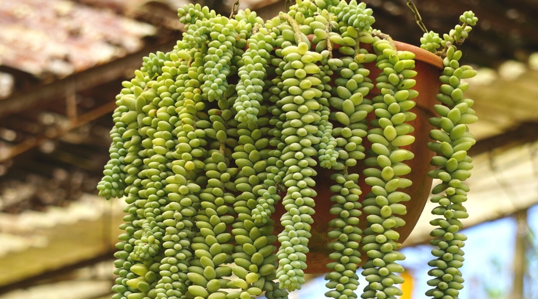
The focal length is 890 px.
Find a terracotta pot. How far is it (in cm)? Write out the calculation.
Pixel: (417, 164)
Edge pixels: (309, 272), (441, 59)
Apparent size = sqrt((441 - 309)^2 + (272 - 59)^2) = 251 px
True size ≈ 20.0 cm
Distance = focal length * true size / apparent size = 890 * 20.0 / 251 = 70.9 cm
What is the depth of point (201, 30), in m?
0.68
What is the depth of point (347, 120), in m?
0.66
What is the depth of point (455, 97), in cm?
68.5
